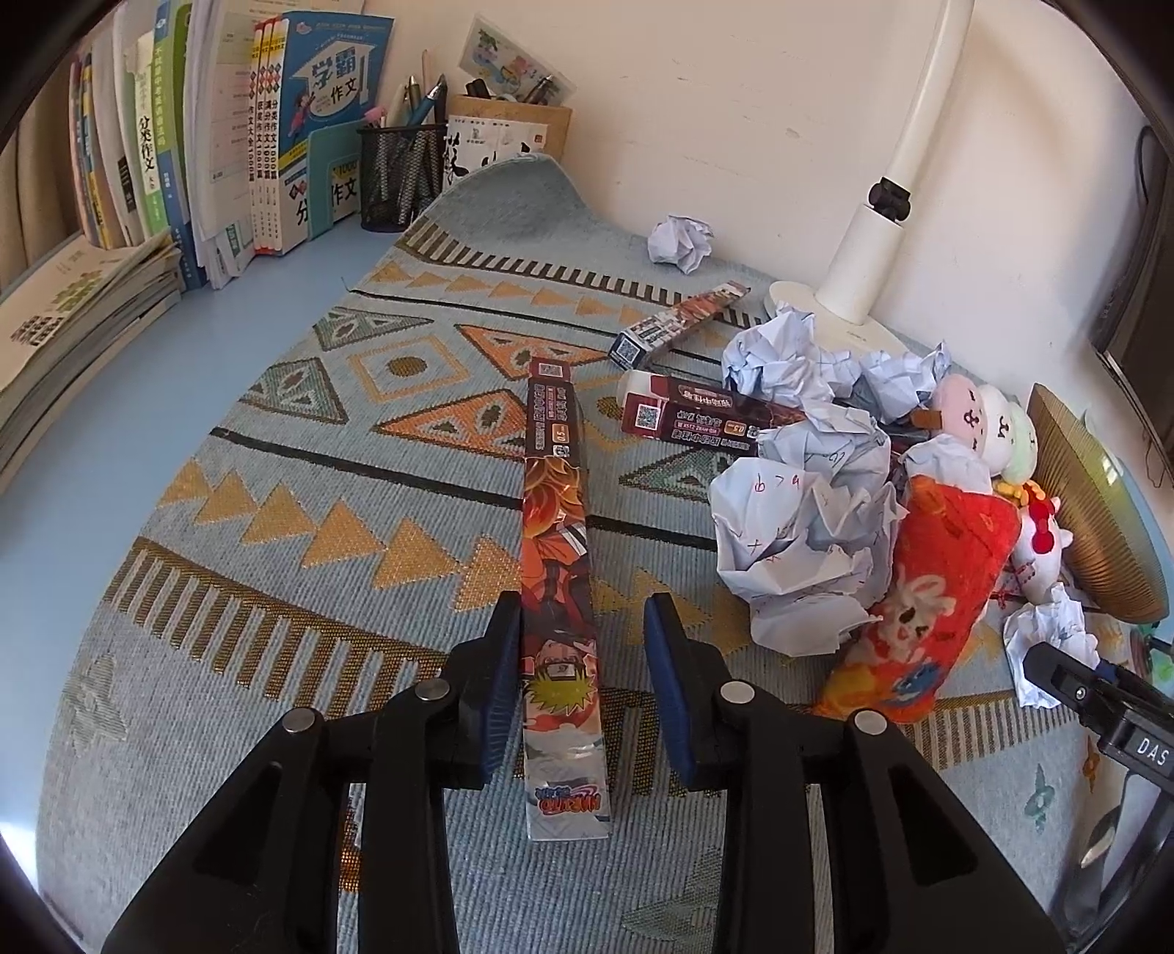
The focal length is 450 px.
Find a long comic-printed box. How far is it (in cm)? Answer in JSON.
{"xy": [569, 806], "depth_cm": 8.3}
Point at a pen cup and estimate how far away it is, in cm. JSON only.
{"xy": [401, 160], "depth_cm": 27.4}
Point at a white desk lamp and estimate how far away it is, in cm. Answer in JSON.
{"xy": [858, 273], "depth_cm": 28.2}
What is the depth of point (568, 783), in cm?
8.6
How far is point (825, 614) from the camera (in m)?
0.108
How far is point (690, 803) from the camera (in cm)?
9.9
